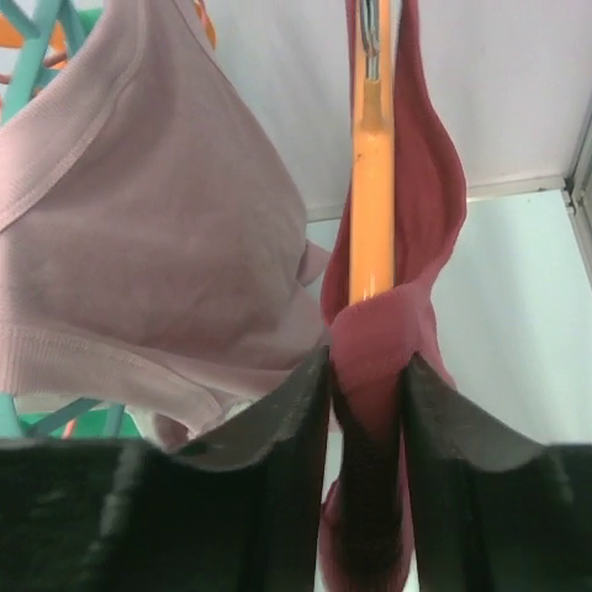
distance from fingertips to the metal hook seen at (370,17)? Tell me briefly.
About 9.4 centimeters from the metal hook seen at (370,17).
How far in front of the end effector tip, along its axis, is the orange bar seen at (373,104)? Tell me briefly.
3.6 centimeters.
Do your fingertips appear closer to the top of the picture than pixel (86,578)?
Yes.
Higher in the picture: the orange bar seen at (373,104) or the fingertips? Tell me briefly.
In the picture, the orange bar seen at (373,104) appears higher than the fingertips.
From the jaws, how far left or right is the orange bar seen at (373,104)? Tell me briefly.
That's 0.2 centimeters to the right.
